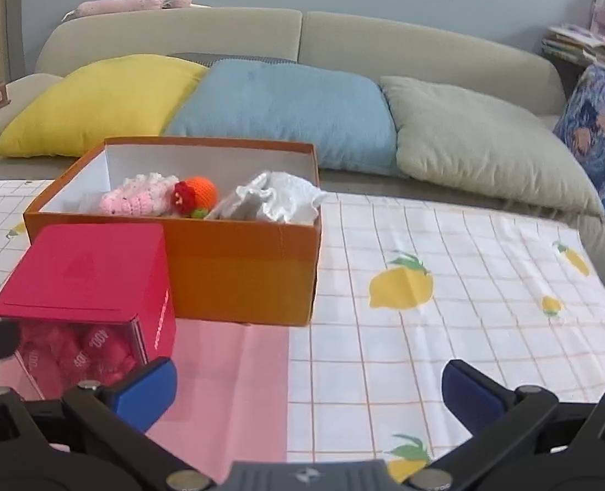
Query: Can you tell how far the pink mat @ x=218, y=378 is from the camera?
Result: 348 mm.
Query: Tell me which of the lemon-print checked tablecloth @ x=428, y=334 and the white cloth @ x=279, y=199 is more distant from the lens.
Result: The lemon-print checked tablecloth is the more distant one.
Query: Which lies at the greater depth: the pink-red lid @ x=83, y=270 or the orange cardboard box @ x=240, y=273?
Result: The orange cardboard box is the more distant one.
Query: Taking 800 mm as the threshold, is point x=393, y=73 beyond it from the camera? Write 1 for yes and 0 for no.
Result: 1
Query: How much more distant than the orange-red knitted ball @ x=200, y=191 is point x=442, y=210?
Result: The gap is 192 mm.
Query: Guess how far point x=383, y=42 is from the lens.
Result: 1207 mm.
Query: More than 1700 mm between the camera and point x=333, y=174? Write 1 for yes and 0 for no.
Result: 0
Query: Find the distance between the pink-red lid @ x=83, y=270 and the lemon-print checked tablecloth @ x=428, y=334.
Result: About 330 mm, straight-line.
